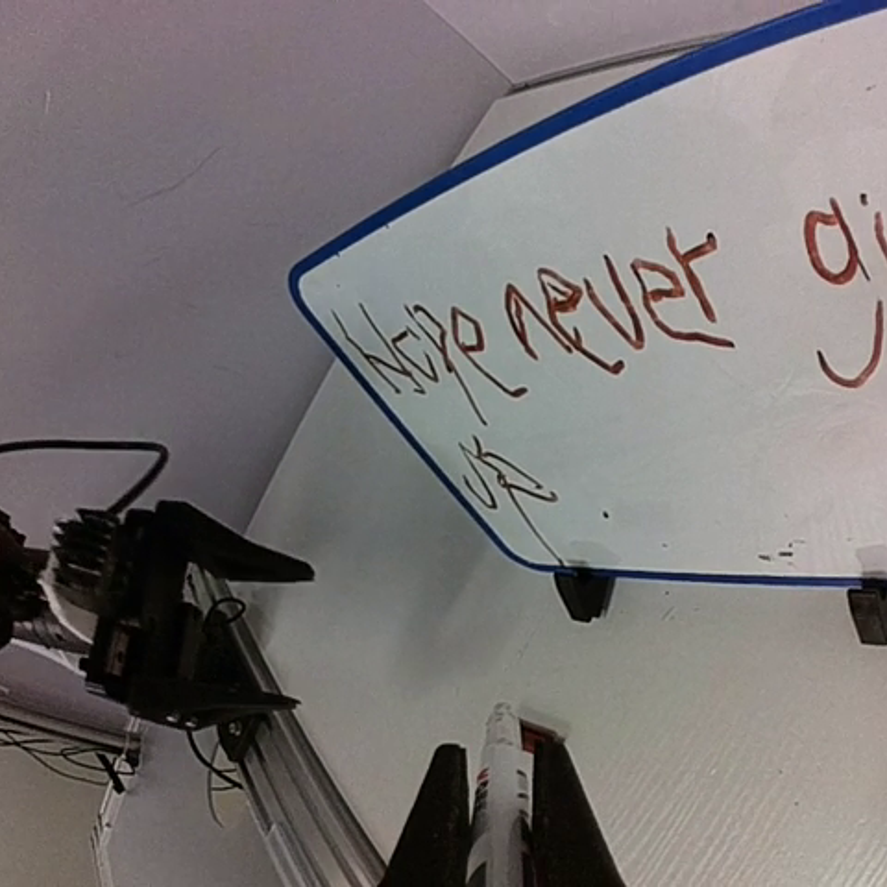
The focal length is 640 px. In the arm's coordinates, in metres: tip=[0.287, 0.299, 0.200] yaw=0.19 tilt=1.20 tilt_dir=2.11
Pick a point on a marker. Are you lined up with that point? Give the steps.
Marker: pixel (499, 786)
Spot straight below the gripper: (518, 761)
Error right in the picture ≈ 0.003 m
Error up in the picture ≈ -0.005 m
Picture right, in the arm's axes = (cos(yaw), sin(yaw)) = (cos(0.19), sin(0.19)) = (0.982, 0.189)
Picture up, in the arm's axes = (-sin(yaw), cos(yaw)) = (-0.189, 0.982)
Move = error right × picture right + error up × picture up = 0.003 × (0.982, 0.189) + (-0.005) × (-0.189, 0.982) = (0.004, -0.004) m
New position = tip + move = (0.287, 0.299) + (0.004, -0.004) = (0.291, 0.295) m
Distance to move = √(0.004² + (-0.004)²) = 0.006 m
Lined up (within 0.02 m)? 0.006 < 0.02, so yes
